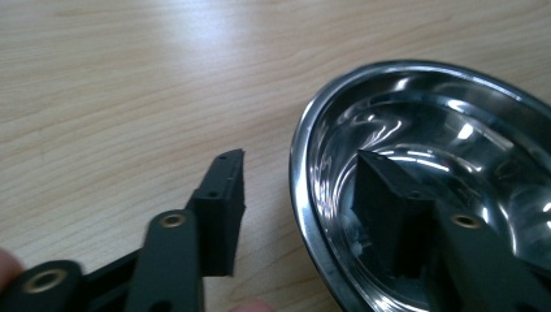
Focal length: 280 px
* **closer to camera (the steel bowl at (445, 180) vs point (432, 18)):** The steel bowl at (445, 180)
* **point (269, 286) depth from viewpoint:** 12.1 centimetres
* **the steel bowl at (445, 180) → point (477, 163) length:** 1.6 centimetres
